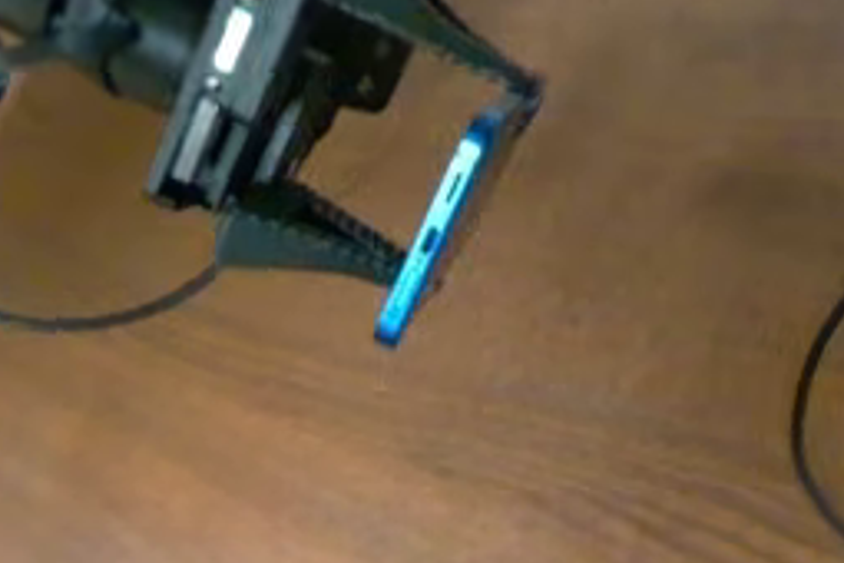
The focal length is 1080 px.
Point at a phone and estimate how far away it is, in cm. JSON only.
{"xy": [498, 127], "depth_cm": 35.8}
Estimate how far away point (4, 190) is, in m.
0.913
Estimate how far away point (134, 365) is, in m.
0.677
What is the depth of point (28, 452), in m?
0.704
